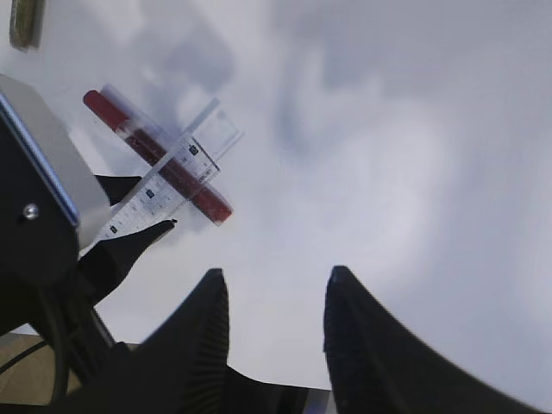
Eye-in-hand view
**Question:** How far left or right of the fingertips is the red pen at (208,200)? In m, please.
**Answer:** From here, 0.042 m left.

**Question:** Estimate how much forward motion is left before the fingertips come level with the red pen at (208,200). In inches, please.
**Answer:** Roughly 6.3 in.

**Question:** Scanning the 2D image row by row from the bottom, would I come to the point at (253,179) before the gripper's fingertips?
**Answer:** No.

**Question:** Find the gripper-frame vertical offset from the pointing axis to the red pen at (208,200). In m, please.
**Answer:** You'd move 0.052 m down.

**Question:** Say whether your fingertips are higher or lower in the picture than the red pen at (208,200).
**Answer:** The fingertips are lower in the picture.

